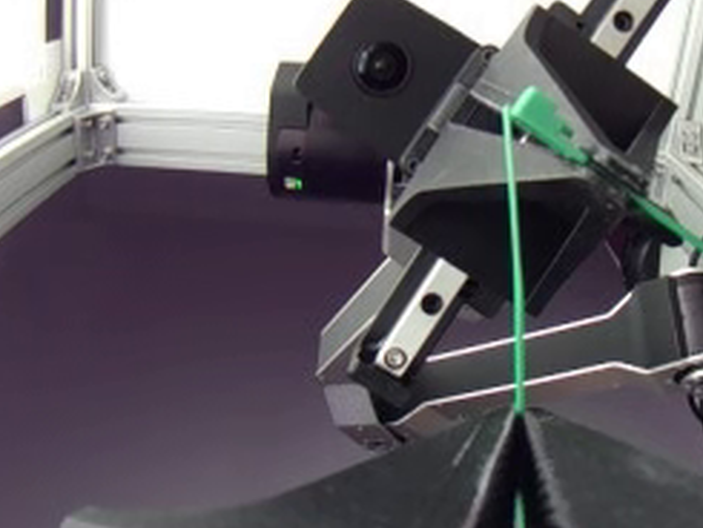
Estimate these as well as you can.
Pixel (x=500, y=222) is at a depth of 16.0 centimetres.
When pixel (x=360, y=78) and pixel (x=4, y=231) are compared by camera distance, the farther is pixel (x=4, y=231).
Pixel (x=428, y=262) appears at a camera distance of 18.9 centimetres.
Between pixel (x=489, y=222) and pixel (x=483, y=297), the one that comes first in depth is pixel (x=489, y=222).
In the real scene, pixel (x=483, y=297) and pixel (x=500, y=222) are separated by 3.4 centimetres, point to point.
